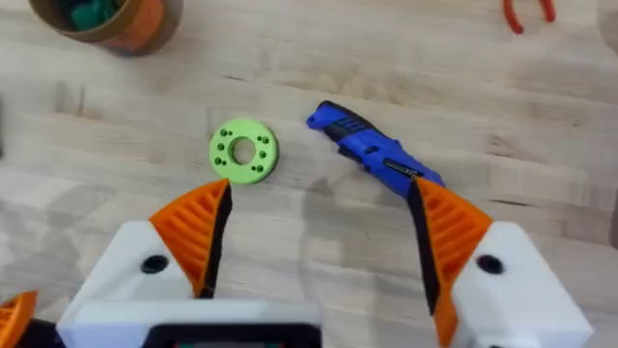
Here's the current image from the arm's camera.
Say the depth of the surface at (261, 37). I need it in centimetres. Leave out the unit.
49.1
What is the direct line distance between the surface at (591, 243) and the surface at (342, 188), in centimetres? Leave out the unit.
32.4
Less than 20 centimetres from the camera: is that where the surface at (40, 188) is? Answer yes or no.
No
